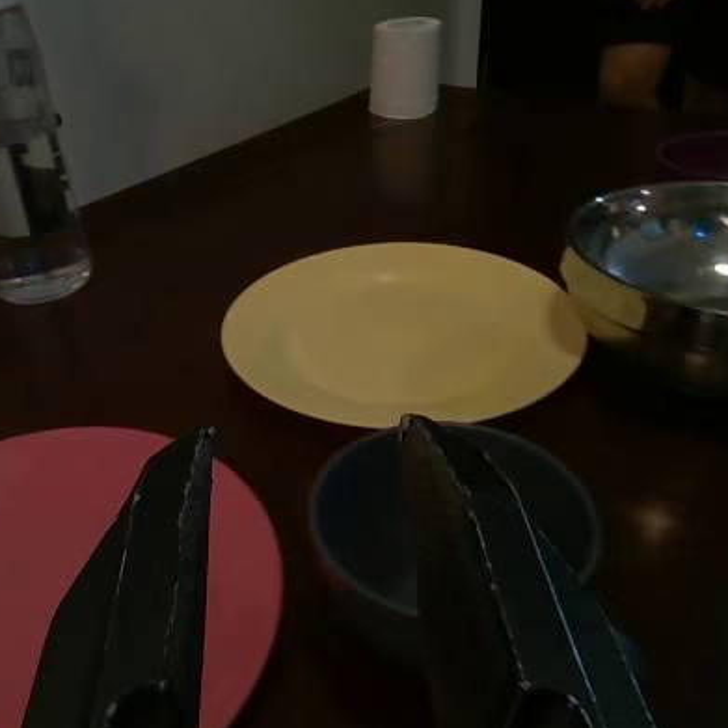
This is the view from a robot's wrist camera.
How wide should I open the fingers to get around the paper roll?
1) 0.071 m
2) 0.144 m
1) 0.071 m
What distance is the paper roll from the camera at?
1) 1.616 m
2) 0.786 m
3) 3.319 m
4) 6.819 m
2) 0.786 m
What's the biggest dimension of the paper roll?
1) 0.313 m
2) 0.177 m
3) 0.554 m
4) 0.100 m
4) 0.100 m
